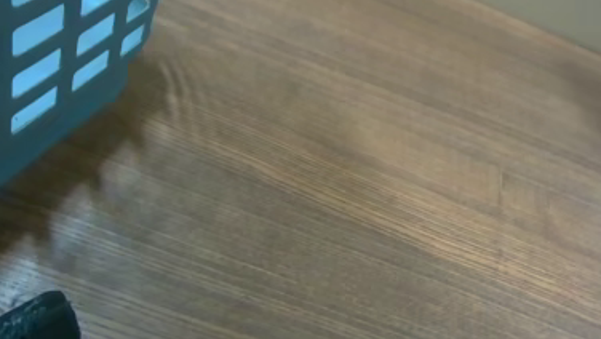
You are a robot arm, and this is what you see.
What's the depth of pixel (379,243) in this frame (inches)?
~11.8 inches

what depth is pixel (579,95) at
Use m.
~0.485 metres

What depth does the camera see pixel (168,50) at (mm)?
~365 millimetres

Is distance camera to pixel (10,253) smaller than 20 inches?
yep

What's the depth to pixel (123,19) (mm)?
~255 millimetres

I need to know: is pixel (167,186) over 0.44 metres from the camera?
nope

